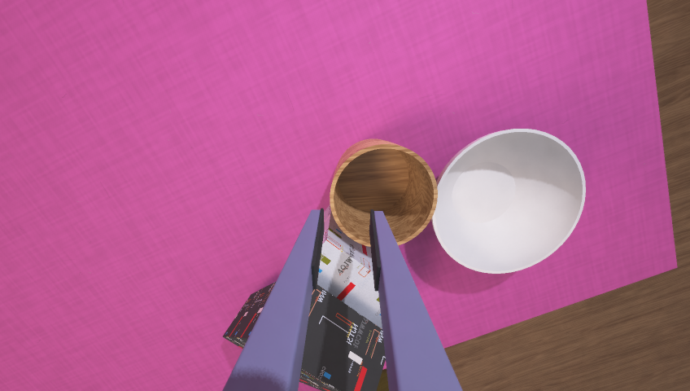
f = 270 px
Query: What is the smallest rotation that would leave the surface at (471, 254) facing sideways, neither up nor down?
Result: Approximately 30°
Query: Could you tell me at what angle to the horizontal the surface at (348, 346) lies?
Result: Approximately 50°
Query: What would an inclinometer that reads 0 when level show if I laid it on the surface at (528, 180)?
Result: Approximately 40°
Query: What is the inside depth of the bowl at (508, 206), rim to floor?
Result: Approximately 3.8 centimeters
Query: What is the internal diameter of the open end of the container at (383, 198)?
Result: Approximately 6.5 centimeters
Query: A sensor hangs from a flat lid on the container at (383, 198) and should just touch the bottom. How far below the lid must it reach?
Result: Approximately 6.5 centimeters
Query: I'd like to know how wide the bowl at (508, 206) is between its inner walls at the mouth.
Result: Approximately 11.3 centimeters
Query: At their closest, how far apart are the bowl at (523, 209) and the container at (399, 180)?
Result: Approximately 0.9 centimeters
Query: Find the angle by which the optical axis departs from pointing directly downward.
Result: Approximately 16°
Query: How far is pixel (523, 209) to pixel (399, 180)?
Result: Approximately 11.6 centimeters
